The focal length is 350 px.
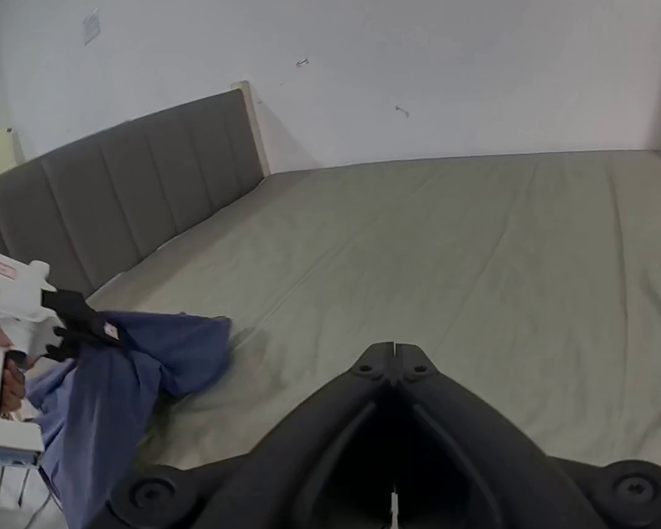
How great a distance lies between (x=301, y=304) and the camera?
1.834ft

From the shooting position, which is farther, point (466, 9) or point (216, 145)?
point (216, 145)

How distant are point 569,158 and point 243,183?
3.547 feet

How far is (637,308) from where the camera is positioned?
33.0 centimetres

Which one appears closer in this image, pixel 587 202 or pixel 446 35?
pixel 587 202

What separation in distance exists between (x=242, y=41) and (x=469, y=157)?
3.076 feet

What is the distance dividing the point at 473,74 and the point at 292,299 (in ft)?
2.744

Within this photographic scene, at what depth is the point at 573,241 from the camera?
494 mm

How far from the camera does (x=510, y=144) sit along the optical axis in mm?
940

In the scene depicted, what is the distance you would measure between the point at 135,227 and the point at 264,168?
2.054 ft

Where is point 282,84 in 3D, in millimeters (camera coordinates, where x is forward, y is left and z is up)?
(1154, 191, 640)

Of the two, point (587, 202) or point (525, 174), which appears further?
point (525, 174)

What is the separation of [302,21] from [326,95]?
27.5 centimetres

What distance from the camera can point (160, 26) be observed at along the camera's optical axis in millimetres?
1226

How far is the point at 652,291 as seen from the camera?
13.39 inches

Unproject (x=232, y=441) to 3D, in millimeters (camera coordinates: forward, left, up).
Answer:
(364, 115, -201)

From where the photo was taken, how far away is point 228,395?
0.426 metres

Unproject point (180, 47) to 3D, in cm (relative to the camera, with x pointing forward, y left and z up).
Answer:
(124.1, 68.9, 88.3)

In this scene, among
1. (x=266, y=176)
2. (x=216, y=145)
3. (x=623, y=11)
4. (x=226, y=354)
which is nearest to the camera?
(x=226, y=354)

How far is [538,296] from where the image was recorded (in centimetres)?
42.1

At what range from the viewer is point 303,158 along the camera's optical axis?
4.225ft

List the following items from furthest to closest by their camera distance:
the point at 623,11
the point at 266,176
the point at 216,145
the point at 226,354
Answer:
the point at 266,176 → the point at 216,145 → the point at 623,11 → the point at 226,354

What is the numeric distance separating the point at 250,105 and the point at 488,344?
3.954 feet
